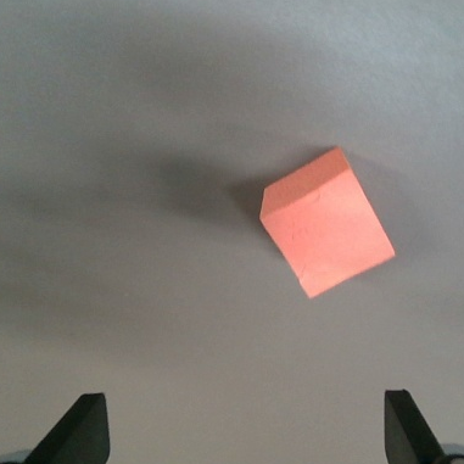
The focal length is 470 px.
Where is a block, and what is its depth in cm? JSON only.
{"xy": [325, 223], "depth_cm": 27.5}
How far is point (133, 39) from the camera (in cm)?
29.8
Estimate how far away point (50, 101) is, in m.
0.313
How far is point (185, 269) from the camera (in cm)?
35.3
